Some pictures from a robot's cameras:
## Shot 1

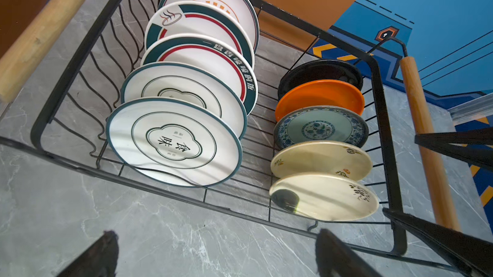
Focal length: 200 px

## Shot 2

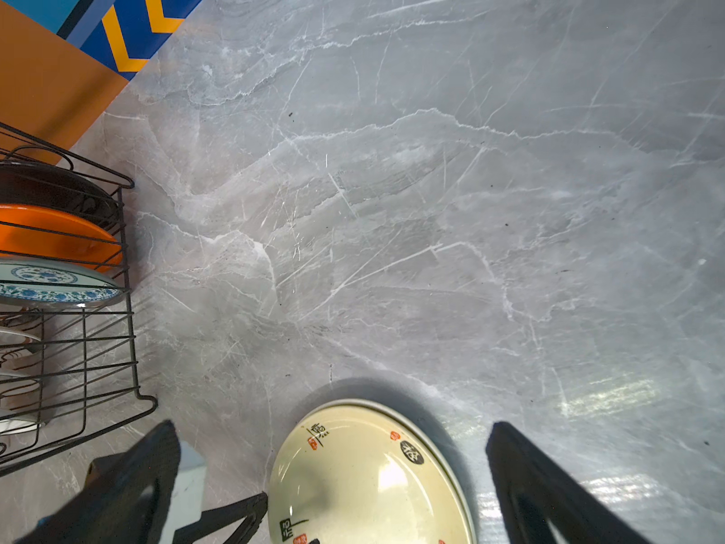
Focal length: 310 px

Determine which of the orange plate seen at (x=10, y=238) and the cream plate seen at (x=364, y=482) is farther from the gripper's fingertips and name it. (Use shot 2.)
the orange plate
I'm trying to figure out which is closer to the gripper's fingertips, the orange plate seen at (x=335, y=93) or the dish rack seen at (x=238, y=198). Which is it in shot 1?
the dish rack
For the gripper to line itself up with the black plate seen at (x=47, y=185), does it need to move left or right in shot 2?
left
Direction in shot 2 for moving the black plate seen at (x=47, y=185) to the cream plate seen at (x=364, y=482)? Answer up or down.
down
